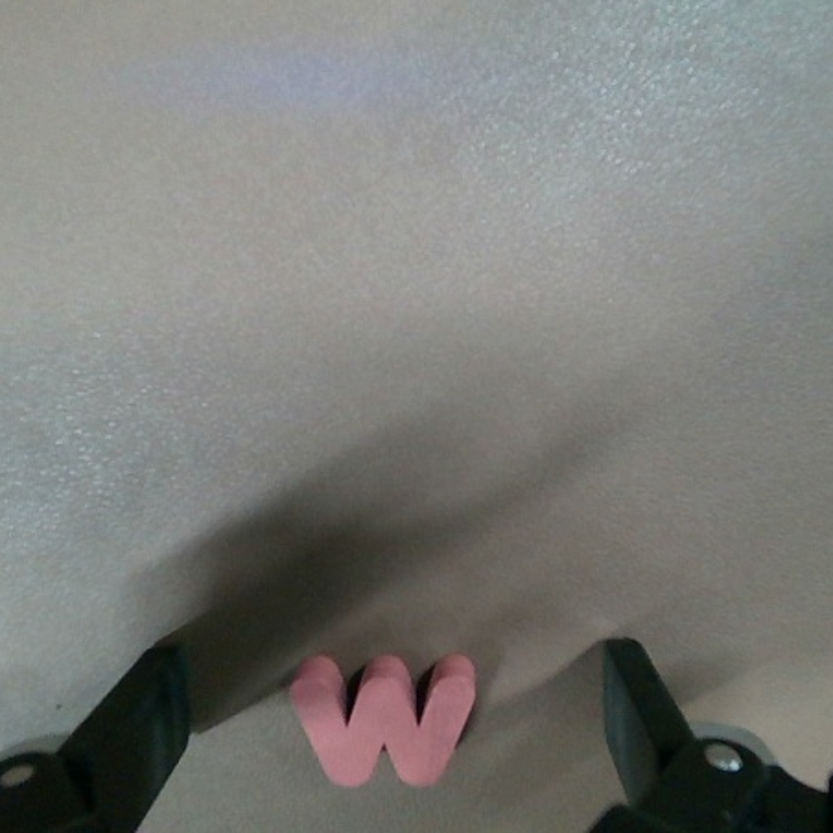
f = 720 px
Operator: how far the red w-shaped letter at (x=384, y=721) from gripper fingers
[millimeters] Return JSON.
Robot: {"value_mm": 26}
